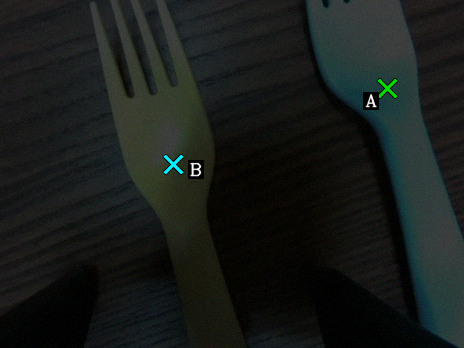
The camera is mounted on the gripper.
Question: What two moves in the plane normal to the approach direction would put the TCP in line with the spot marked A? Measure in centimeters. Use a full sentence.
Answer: To center the spot marked A on the tool axis, the gripper moves 4.9 centimeters right and 5.7 centimeters up.

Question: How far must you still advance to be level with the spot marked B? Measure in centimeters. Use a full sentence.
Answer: Ignoring sideways offset, the spot marked B is ahead of the fingertips along the approach axis by 0.5 centimeters.

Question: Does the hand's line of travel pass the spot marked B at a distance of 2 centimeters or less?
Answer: nope

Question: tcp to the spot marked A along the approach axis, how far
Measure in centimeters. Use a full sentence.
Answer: Along the tool axis, the spot marked A sits beyond the tool tip by 1.1 centimeters.

